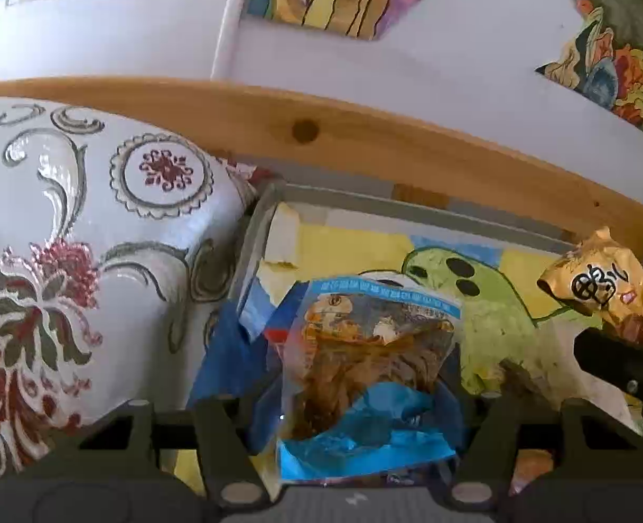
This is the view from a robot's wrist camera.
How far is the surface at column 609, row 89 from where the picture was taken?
About 33 centimetres
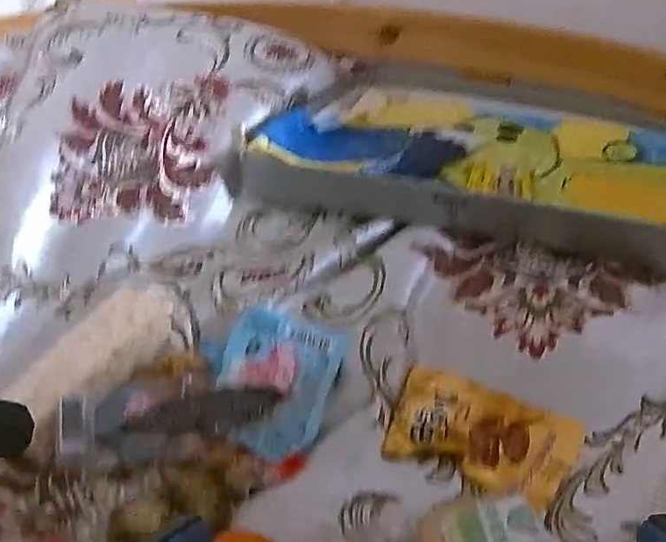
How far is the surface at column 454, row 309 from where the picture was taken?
About 39 centimetres
